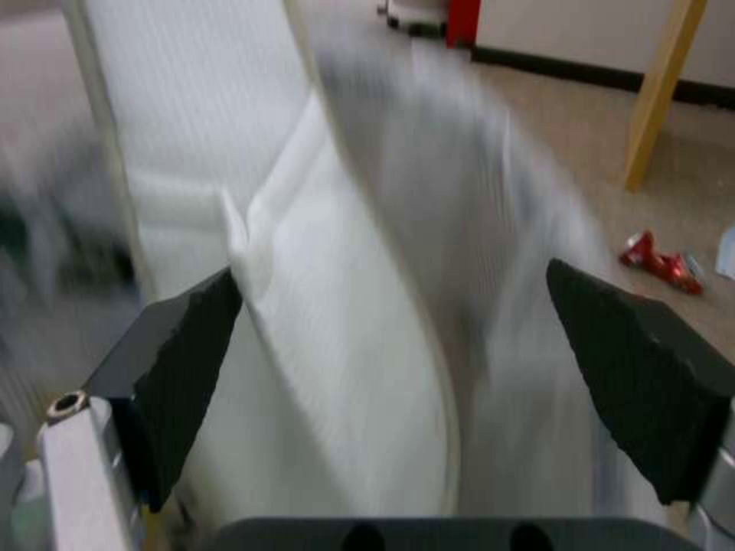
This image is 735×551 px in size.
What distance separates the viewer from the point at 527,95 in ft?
3.860

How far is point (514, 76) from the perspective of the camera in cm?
130.8

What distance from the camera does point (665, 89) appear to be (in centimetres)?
72.4

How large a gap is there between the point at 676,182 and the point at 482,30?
84.8 cm

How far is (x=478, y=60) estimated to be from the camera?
4.744 feet

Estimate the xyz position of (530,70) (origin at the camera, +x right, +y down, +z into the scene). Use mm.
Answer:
(615, -573, 1364)

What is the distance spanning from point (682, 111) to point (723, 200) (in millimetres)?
481

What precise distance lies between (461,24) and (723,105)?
0.925 metres

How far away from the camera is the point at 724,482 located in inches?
2.67

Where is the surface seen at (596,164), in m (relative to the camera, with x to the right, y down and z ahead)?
(0.550, -0.196, 0.867)

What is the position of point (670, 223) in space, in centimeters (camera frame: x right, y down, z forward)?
(59.2, -7.1, 70.1)

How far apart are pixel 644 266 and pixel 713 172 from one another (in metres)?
0.434

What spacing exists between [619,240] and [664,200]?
0.648 ft

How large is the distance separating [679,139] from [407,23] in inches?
47.50

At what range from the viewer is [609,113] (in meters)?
1.084

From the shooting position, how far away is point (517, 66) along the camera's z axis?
4.534 feet

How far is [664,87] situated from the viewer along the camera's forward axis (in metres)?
0.722

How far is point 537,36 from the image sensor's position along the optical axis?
1316 millimetres
